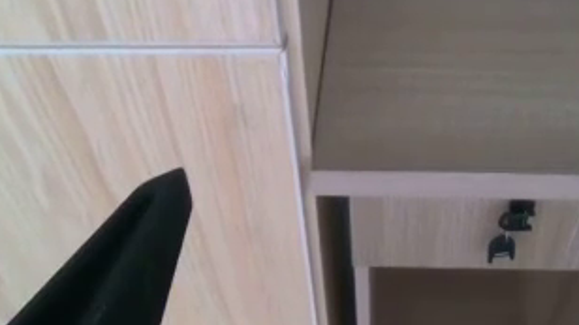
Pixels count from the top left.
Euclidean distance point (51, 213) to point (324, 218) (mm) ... 238
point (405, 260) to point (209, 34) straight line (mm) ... 289
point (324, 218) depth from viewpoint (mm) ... 557
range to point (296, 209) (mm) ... 528
